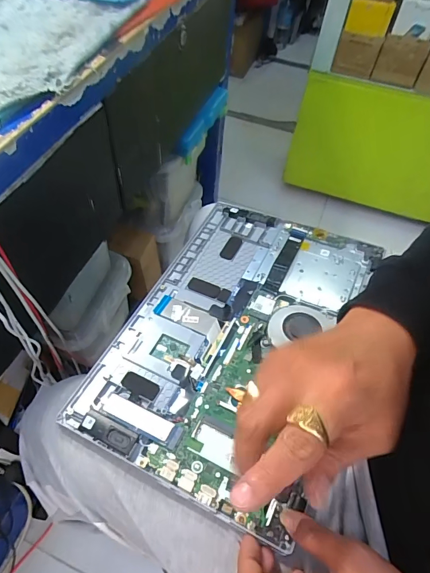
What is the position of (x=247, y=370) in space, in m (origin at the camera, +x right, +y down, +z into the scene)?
(0.034, 0.086, 0.387)

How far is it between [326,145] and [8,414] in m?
1.181

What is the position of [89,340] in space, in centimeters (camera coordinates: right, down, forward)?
(-24.8, 10.7, 73.4)

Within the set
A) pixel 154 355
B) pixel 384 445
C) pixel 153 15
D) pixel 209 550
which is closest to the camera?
pixel 384 445

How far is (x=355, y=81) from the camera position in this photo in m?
1.135

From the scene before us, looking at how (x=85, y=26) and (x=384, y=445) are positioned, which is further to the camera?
(x=85, y=26)

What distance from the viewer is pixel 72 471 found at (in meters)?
0.353

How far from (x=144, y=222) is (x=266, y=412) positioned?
2.500ft

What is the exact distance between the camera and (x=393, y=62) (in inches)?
42.89

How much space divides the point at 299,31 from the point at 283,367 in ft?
9.244

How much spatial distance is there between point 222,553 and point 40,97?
17.41 inches

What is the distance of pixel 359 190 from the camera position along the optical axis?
139.6 cm

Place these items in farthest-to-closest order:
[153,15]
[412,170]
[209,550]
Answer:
[412,170] > [153,15] > [209,550]

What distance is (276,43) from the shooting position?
2357 millimetres

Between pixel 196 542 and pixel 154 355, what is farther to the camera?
pixel 154 355

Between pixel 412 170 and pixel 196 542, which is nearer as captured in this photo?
pixel 196 542

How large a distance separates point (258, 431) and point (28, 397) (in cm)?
60.5

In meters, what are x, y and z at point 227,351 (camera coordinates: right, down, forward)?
(0.013, 0.069, 0.401)

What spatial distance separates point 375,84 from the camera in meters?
1.136

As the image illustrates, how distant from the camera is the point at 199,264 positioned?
0.484 meters

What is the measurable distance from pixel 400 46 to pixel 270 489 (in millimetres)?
1241

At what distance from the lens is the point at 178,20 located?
554 millimetres

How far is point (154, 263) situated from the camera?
0.894 m
